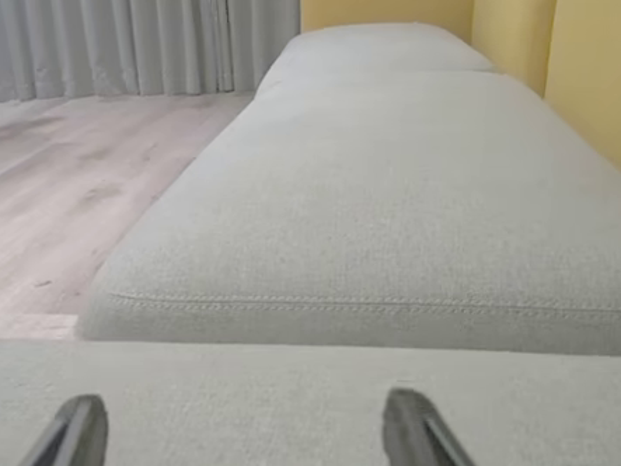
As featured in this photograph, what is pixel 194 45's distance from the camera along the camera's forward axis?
3.68 m

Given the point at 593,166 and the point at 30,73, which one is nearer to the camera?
the point at 593,166

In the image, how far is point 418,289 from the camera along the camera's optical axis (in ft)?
1.83

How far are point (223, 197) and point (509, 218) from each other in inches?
11.03

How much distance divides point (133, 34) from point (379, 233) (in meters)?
3.38

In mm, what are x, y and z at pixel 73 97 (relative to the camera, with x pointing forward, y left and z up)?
(3803, 1287, 728)

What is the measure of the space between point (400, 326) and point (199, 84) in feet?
11.06

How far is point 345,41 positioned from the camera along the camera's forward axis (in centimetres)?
210.7

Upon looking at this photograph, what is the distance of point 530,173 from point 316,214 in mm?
251

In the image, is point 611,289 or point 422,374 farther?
point 611,289

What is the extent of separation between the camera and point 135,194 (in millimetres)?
2056

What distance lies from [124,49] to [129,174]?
5.593 ft

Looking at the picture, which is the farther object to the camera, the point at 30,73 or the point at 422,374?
the point at 30,73

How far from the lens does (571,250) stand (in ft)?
1.95

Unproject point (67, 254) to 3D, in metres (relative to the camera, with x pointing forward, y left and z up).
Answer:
(1.596, 0.572, -0.047)

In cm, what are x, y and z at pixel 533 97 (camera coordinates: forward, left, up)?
(122.8, -35.9, 21.4)

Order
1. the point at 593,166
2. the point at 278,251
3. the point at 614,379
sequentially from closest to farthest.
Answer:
the point at 614,379 < the point at 278,251 < the point at 593,166

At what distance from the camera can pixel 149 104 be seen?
3.47 metres

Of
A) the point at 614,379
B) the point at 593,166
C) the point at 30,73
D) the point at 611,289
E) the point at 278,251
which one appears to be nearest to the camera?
the point at 614,379

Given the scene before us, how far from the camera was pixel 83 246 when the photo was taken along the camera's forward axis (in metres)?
1.65

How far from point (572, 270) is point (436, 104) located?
0.58 m

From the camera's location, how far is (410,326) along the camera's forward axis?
547mm

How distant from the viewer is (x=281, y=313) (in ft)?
1.83
